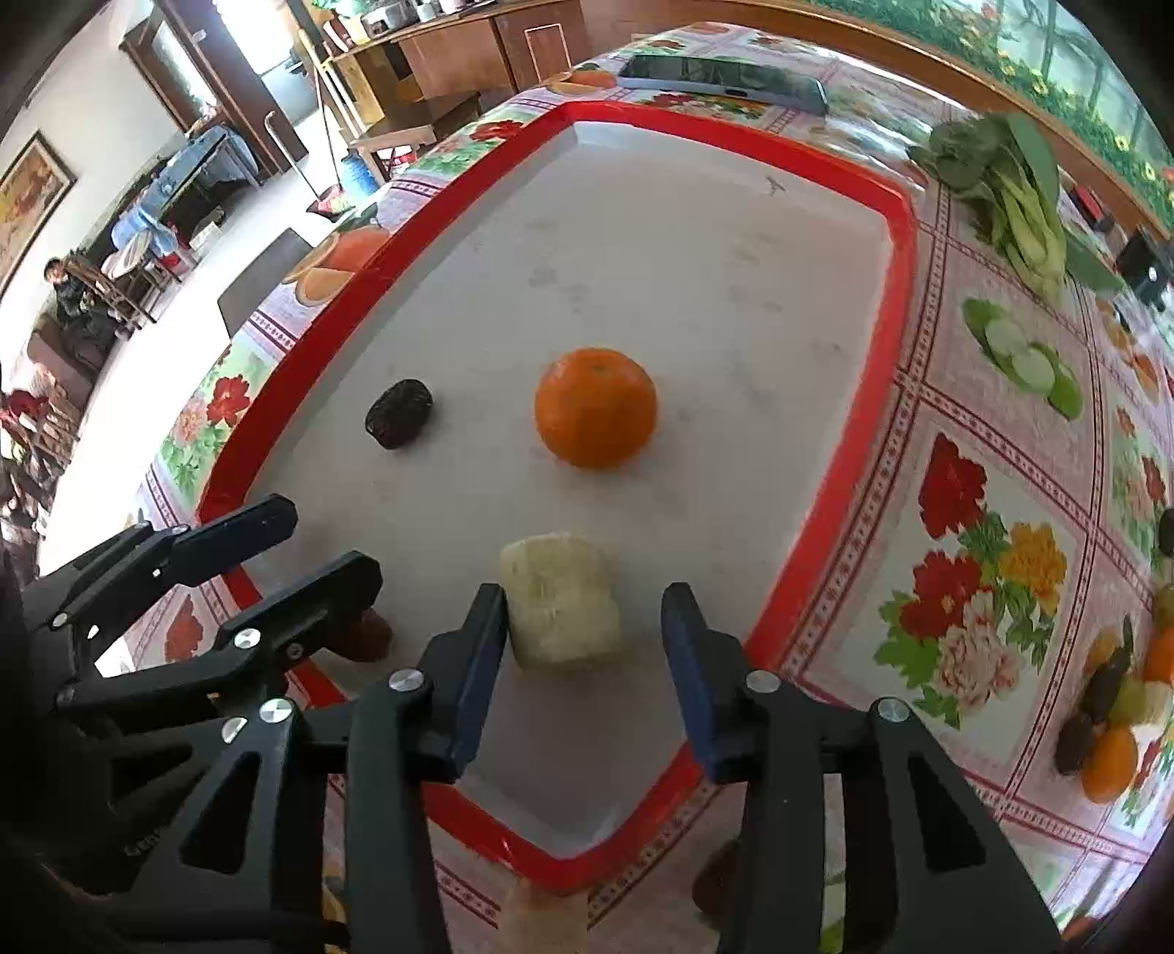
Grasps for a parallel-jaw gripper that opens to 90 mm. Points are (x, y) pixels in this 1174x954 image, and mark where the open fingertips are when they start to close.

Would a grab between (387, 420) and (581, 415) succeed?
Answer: No

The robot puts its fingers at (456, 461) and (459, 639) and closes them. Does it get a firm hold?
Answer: No

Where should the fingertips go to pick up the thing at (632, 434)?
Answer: [[512, 453], [690, 407]]

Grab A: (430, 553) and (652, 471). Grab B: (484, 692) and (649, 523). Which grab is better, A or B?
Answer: B

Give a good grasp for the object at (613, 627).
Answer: [[488, 619], [658, 589]]

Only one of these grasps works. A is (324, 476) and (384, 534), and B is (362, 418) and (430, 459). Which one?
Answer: B

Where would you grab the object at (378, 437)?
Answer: [[366, 382], [458, 467]]

